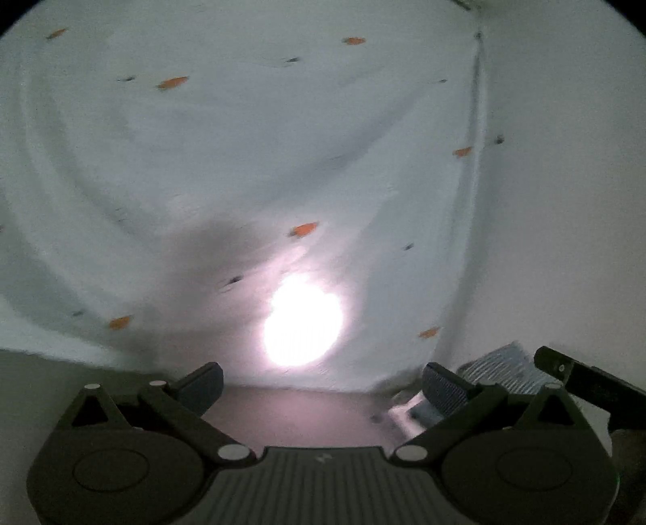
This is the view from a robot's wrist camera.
the point at (398, 198) or the point at (309, 81) nearer camera: The point at (309, 81)
the point at (416, 191) depth from viewpoint: 73 cm
the point at (405, 79) depth value: 62 cm
Euclidean distance the point at (137, 362) to the point at (333, 73): 83 cm
less depth (the point at (137, 362) vs the point at (259, 60)): The point at (259, 60)
the point at (333, 73) distance from viewpoint: 56 cm
